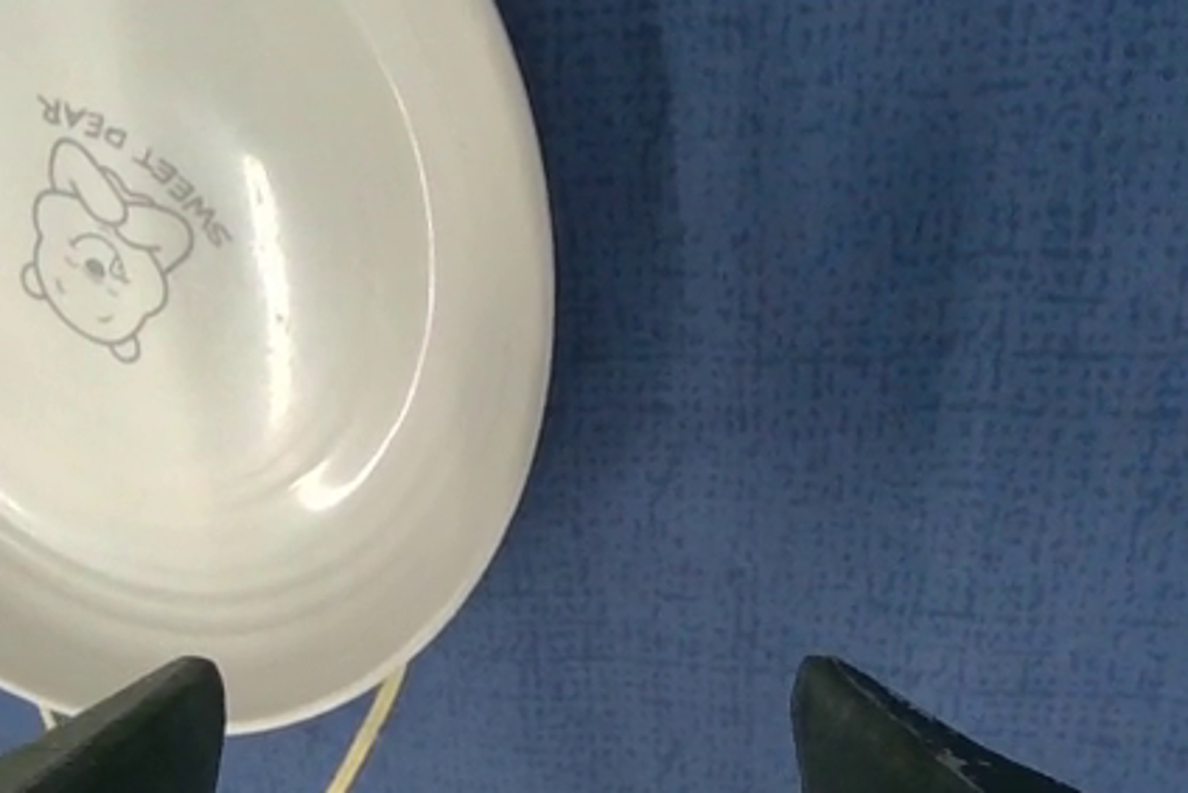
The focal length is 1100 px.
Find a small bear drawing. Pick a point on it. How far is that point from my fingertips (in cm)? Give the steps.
Where the fingertips would meet: at (504, 677), depth ≈ 14.9 cm
Small bear drawing: at (113, 245), depth ≈ 21.5 cm
Forward = object depth − fingertip depth = 21.5 − 14.9 = 6.6 cm
Right of the fingertips ≈ -7.9 cm
Down from the fingertips ≈ -7.6 cm
Distance = √(forward² + right² + down²) = √(6.6² + (-7.9)² + (-7.6)²) = 12.8 cm
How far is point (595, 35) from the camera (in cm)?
17.3
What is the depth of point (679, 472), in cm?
19.9
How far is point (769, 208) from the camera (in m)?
0.175
